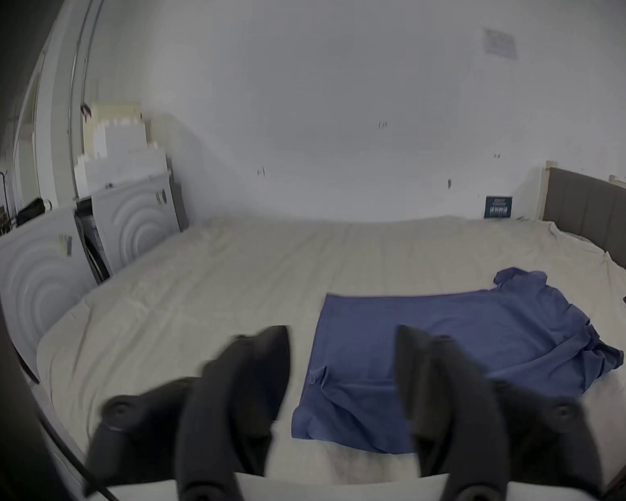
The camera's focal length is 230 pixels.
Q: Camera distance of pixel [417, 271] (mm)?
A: 610 millimeters
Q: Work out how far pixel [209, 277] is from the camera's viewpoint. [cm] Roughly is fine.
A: 69 centimeters
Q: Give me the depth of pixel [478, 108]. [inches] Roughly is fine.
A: 29 inches
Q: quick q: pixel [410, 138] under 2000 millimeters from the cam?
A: yes
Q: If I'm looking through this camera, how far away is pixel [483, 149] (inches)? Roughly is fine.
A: 33 inches
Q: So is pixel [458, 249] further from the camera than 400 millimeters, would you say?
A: yes
